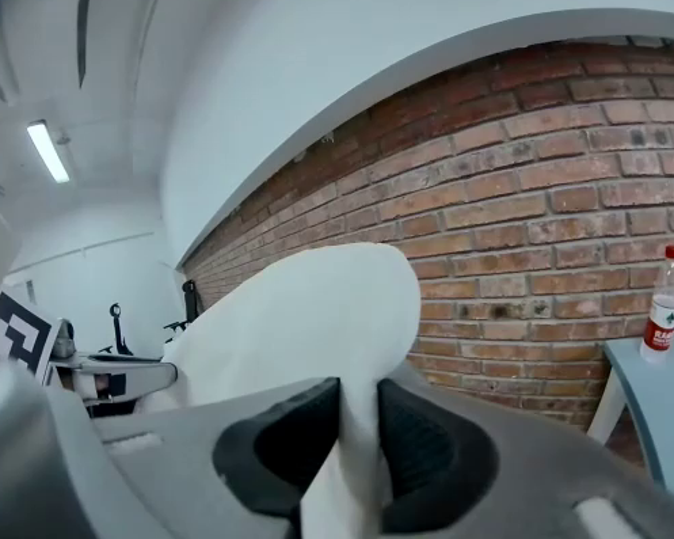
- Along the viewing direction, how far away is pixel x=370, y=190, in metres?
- Around 0.570 m.
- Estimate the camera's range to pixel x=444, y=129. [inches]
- Around 15.7 in.
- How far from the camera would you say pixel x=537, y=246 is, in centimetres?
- Around 32.6 cm.
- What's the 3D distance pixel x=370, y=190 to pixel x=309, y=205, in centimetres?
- Around 26.8 cm.
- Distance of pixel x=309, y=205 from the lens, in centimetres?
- Around 74.9 cm.
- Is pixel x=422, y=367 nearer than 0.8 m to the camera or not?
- Yes.
